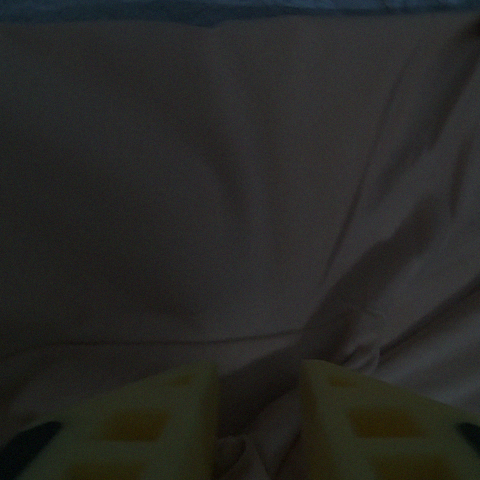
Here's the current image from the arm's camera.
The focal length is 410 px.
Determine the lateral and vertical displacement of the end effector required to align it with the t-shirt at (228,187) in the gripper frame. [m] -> left 0.010 m / up 0.027 m
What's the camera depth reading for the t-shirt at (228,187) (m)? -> about 0.130 m
